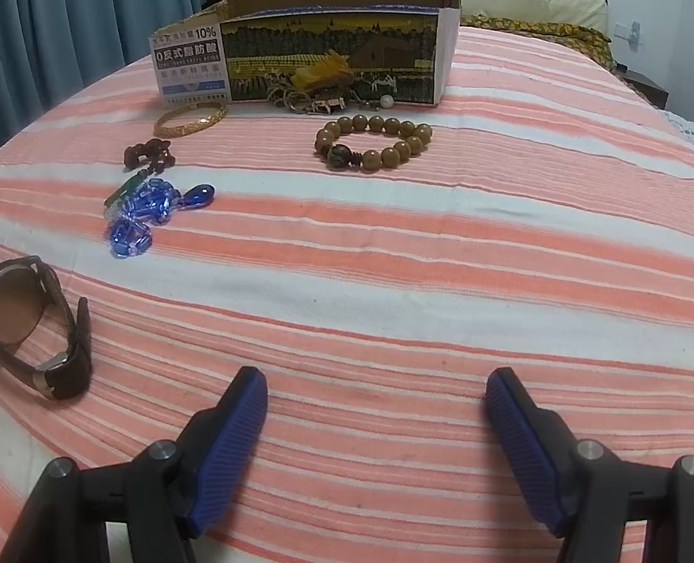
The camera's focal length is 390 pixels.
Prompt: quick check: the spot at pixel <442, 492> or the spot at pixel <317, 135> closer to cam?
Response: Of the spot at pixel <442, 492> and the spot at pixel <317, 135>, the camera is closer to the spot at pixel <442, 492>.

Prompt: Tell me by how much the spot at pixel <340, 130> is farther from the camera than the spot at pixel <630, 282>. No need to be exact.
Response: The front-to-back separation from the spot at pixel <630, 282> back to the spot at pixel <340, 130> is 101 millimeters.

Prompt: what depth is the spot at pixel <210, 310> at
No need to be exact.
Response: From the viewpoint of this photo, the spot at pixel <210, 310> is 150 millimeters away.

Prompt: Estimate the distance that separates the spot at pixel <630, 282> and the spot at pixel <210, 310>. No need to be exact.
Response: The real-world distance between the spot at pixel <630, 282> and the spot at pixel <210, 310> is approximately 190 millimeters.

